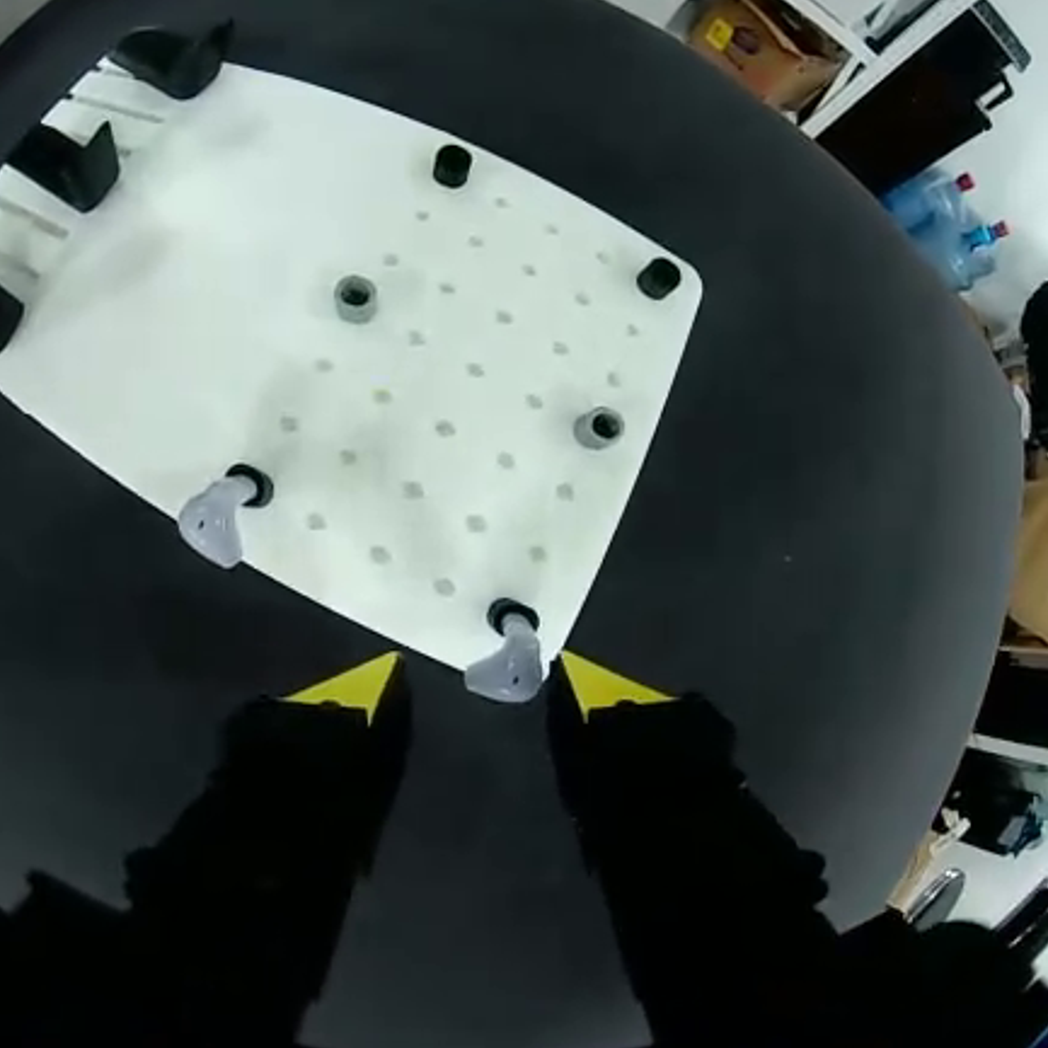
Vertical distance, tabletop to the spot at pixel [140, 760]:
0 centimeters.
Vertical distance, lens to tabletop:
15 centimeters.
